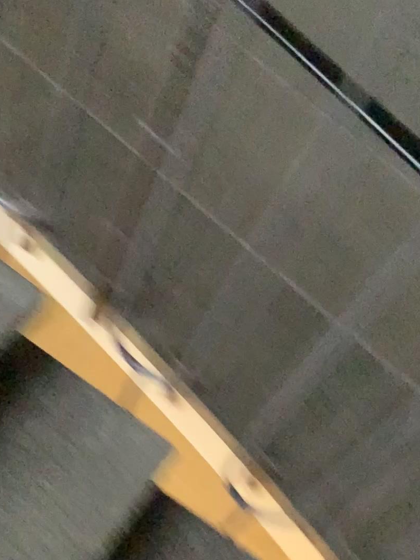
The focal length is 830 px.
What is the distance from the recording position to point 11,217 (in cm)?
182

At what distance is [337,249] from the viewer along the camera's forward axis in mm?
2482

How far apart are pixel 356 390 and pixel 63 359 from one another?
3.22 feet

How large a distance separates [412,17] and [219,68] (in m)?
1.09

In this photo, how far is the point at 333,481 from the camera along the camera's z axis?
6.23 feet

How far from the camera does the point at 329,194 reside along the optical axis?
8.56ft

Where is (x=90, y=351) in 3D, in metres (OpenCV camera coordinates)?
(-0.20, 0.12, 1.40)

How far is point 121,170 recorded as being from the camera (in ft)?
7.81

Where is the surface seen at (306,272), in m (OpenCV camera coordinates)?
(0.28, -0.02, 2.40)

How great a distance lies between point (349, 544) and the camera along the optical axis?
1.89 metres

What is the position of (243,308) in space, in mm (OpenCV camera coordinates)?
(88, 75, 2169)

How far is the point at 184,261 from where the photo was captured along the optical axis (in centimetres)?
225

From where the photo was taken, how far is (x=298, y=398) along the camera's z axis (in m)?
1.99

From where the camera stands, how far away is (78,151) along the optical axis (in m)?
2.37

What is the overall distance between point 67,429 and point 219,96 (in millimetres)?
1661
